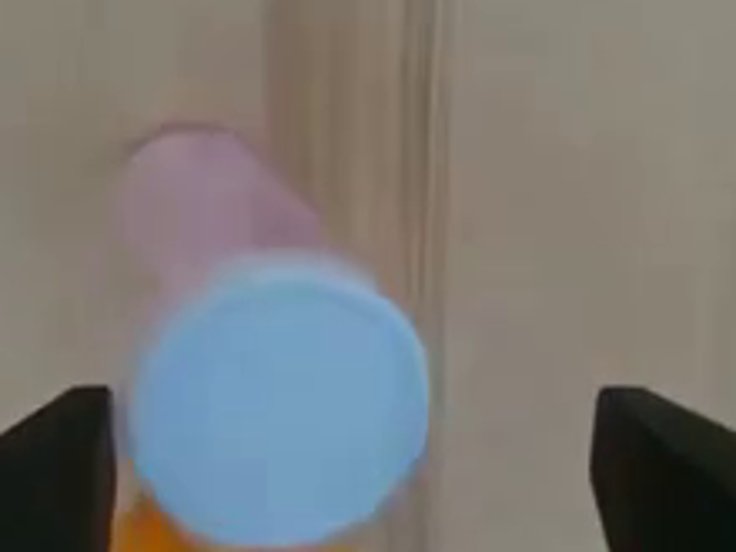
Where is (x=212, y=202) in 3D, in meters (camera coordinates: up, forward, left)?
(0.008, 0.118, 0.017)

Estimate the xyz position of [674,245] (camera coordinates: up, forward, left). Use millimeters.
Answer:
(5, 173, -47)

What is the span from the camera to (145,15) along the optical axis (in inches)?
5.55

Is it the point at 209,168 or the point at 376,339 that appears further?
the point at 209,168

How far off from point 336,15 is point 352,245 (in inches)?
1.33

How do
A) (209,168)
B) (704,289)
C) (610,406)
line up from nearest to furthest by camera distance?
1. (610,406)
2. (209,168)
3. (704,289)

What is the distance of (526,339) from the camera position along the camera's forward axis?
173 millimetres

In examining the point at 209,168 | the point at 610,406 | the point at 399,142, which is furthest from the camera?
the point at 399,142

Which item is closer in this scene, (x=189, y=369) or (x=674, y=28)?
(x=189, y=369)

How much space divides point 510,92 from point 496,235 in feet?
0.071

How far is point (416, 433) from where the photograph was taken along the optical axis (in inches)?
3.76

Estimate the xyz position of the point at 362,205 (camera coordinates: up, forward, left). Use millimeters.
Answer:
(10, 158, 1)

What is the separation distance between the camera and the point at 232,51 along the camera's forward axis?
0.478ft

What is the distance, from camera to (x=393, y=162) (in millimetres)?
157

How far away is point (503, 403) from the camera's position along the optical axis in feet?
0.577

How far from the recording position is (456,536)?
7.22 inches

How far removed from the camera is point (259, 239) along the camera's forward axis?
0.100m

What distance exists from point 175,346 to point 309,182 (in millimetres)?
70

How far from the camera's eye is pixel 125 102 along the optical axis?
0.145 m

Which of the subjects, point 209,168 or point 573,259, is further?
point 573,259

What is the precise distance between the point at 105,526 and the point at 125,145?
0.067 metres

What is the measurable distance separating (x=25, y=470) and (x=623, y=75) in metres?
0.110

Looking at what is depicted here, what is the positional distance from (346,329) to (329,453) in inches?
0.46
